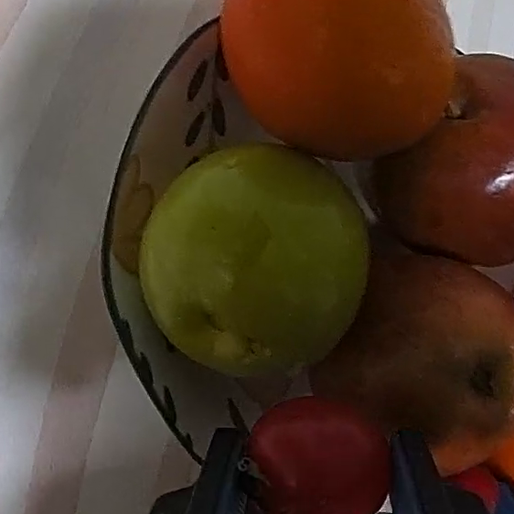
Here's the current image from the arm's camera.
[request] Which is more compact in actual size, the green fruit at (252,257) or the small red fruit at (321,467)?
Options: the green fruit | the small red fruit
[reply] the small red fruit
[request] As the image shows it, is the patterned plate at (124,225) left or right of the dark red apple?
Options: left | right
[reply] left
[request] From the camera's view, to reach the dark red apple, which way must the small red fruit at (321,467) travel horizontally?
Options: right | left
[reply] right
